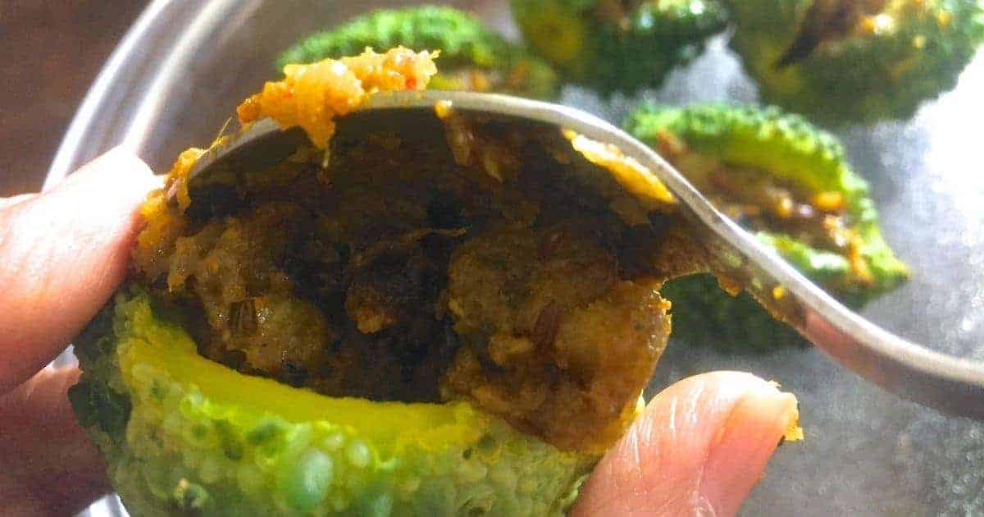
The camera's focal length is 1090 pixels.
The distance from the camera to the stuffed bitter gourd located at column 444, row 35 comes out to 23.3 centimetres.
